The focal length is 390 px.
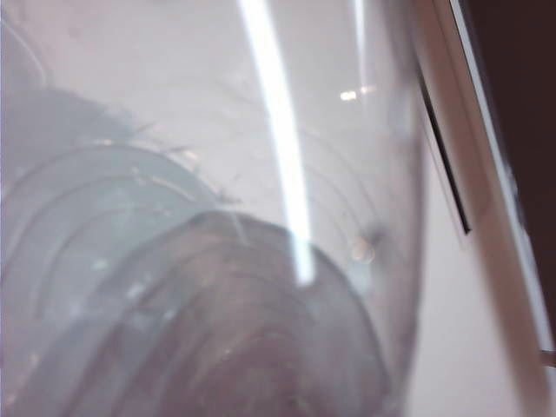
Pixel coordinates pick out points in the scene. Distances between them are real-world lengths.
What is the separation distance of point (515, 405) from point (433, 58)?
0.474 m

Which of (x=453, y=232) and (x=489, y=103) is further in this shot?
(x=489, y=103)

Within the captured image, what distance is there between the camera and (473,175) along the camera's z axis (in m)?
0.482

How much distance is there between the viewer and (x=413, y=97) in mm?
394

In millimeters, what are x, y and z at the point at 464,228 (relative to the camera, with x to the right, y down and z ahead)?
(209, 25, 456)

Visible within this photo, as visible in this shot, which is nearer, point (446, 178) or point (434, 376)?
point (434, 376)

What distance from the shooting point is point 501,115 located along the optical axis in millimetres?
500

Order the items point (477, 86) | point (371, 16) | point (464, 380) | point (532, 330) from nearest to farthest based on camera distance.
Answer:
1. point (371, 16)
2. point (464, 380)
3. point (477, 86)
4. point (532, 330)

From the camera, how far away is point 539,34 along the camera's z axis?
16.95 inches

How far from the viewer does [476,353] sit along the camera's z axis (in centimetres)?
46.0

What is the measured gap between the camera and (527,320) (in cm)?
59.5

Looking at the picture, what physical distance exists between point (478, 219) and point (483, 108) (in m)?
0.149

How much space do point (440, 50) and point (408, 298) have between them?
27.7 centimetres

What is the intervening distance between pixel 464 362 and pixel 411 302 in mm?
134

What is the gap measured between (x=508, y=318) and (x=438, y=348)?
0.209 meters

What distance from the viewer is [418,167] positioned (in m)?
0.393

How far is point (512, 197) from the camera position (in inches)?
21.71

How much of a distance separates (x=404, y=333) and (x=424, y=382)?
0.059 metres

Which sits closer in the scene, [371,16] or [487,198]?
[371,16]

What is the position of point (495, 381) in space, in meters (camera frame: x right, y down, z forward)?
(0.265, 0.218, 0.495)

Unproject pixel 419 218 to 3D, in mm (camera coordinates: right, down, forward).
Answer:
(133, 11, 387)

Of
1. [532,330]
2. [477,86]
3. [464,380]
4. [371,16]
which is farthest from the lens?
[532,330]

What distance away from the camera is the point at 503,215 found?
0.546 metres
